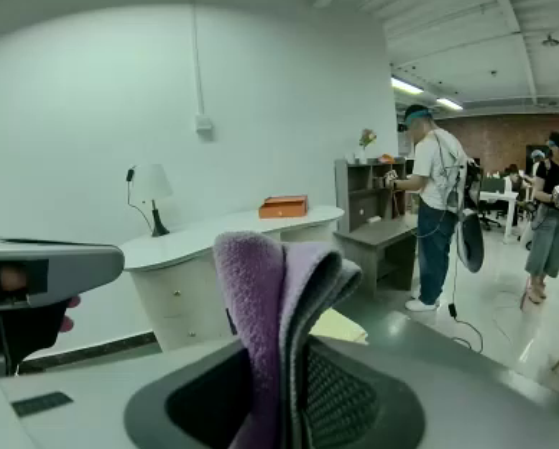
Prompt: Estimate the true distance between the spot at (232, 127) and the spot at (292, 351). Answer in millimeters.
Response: 1430 mm.

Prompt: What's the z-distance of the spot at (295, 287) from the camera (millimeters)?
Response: 94 mm.

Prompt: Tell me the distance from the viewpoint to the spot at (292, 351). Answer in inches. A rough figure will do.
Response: 3 in.

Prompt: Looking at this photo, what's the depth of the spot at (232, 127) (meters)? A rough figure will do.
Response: 1.31 m.

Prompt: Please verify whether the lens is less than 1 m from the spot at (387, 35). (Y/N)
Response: N.

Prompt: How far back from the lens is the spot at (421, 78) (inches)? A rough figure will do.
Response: 123 in.

